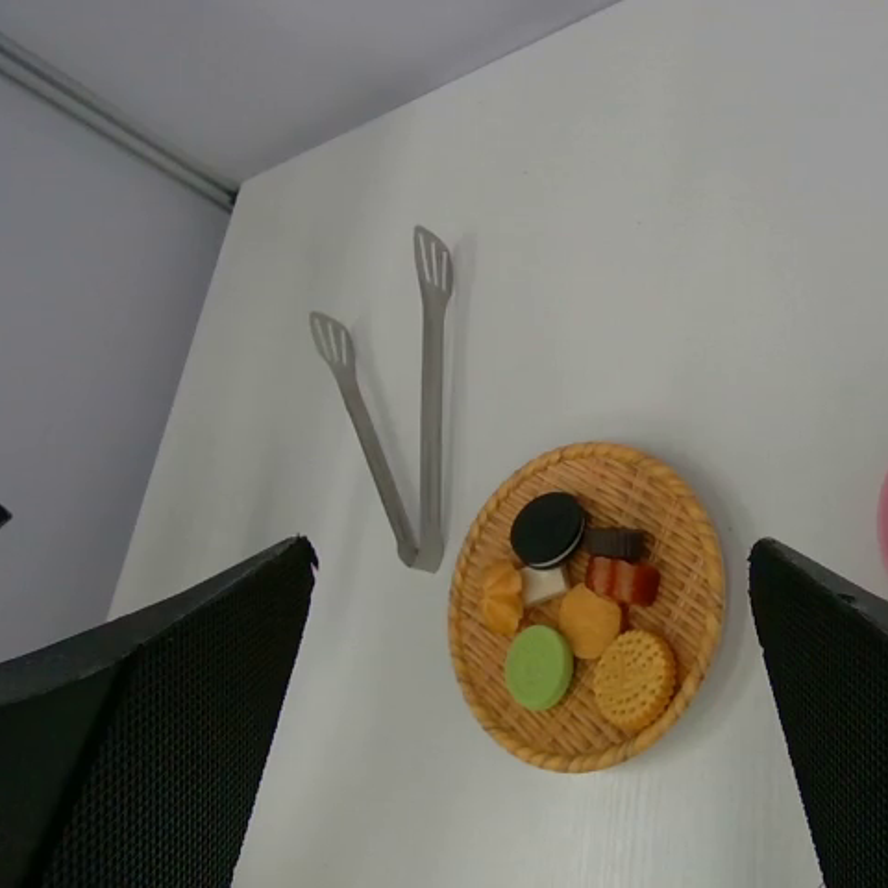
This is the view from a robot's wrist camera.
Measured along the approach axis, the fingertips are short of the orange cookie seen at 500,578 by 13.2cm.
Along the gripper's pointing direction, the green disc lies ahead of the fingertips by 8.1cm.
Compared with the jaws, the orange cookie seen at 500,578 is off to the left.
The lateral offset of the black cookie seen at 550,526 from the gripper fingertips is 0.8cm to the right.
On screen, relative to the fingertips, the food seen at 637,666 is lower.
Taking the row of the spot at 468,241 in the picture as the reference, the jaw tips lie below it.
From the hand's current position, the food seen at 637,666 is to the right.
